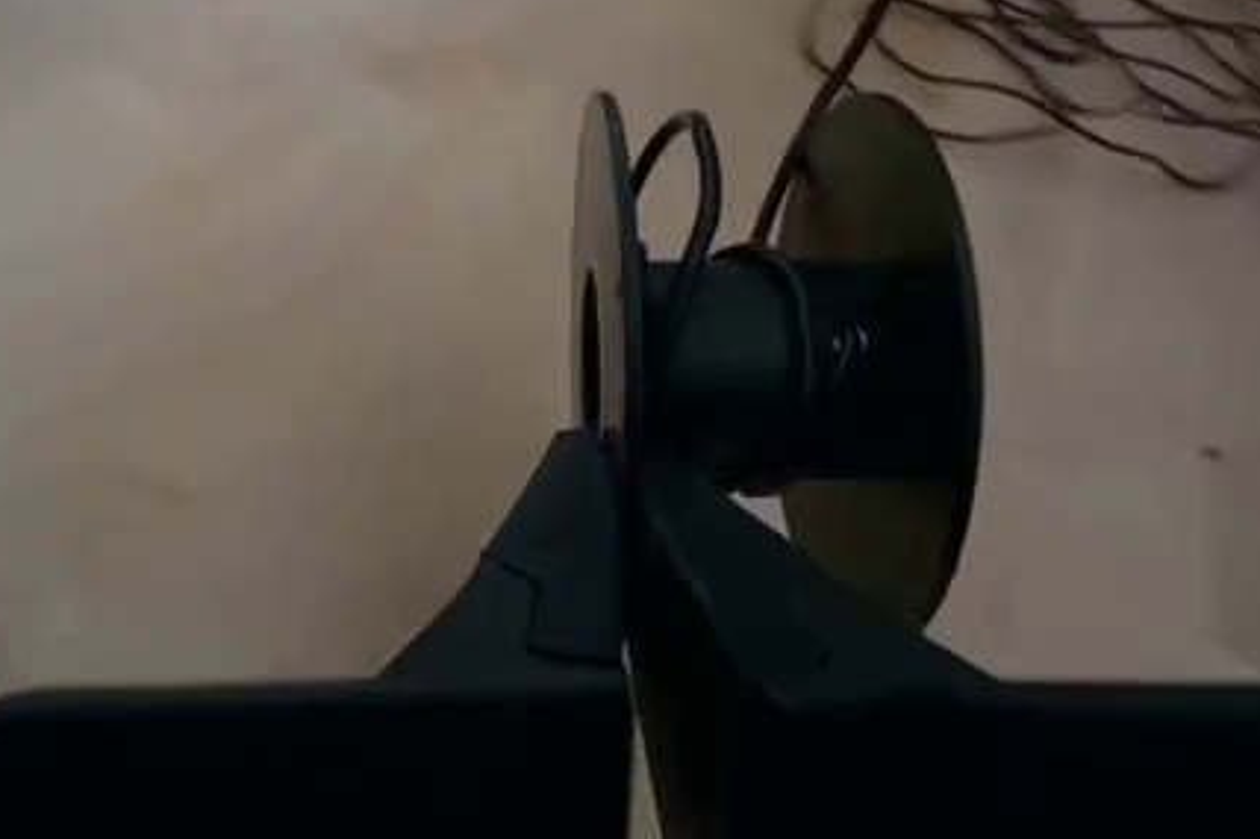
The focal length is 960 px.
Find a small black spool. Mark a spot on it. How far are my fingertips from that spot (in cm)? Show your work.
Where the fingertips would meet: pixel (622, 484), depth ≈ 11.0 cm
Small black spool: pixel (811, 395), depth ≈ 11.4 cm
Ahead = object depth − fingertip depth = 11.4 − 11.0 = 0.4 cm
Right of the fingertips ≈ 2.3 cm
Down from the fingertips ≈ -1.0 cm
Total distance = √(ahead² + right² + down²) = √(0.4² + 2.3² + (-1.0)²) = 2.5 cm
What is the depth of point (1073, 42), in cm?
36.3
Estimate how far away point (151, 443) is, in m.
0.156
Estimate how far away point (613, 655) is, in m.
0.062
